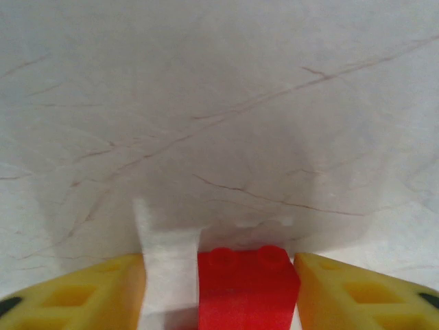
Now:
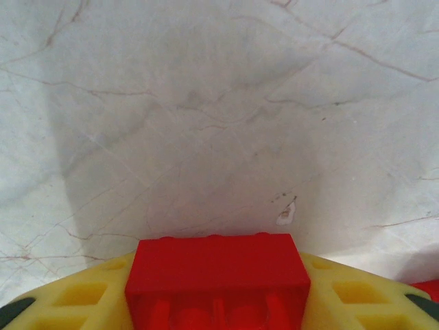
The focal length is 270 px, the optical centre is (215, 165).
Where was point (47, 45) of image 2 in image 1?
[69, 236]
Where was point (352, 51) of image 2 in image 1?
[299, 207]
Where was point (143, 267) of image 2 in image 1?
on the gripper
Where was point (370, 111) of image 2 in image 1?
[321, 239]
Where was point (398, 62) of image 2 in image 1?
[336, 208]
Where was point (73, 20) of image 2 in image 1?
[86, 220]
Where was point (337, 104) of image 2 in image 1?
[294, 239]
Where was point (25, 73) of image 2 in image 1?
[54, 255]
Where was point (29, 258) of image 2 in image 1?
out of view
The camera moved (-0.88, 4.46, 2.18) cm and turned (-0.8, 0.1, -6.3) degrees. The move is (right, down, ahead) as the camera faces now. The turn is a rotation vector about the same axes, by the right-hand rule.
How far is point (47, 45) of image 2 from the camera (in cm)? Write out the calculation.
In image 1: (69, 236)
Lens distortion: small
With the camera's turn undone = (69, 236) rotated by (0.8, -0.1, 6.3) degrees = (62, 216)
Shift in y = 216 - 45 = 171 px
Pixels from centre = 216 - 165 = 51 px
Depth = (focal length * move down - pixels from centre * move ahead) / shift = (270 * 4.46 - 51 * 2.18) / 171 = (1204.2 - 111.18) / 171 = 1093.02 / 171 = 6.4 cm
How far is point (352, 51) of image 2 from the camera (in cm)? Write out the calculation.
In image 1: (299, 207)
Lens distortion: small
With the camera's turn undone = (299, 207) rotated by (0.8, -0.1, 6.3) degrees = (293, 212)
Shift in y = 212 - 51 = 161 px
Pixels from centre = 212 - 165 = 47 px
Depth = (focal length * move down - pixels from centre * move ahead) / shift = (270 * 4.46 - 47 * 2.18) / 161 = (1204.2 - 102.46) / 161 = 1101.74 / 161 = 6.8 cm
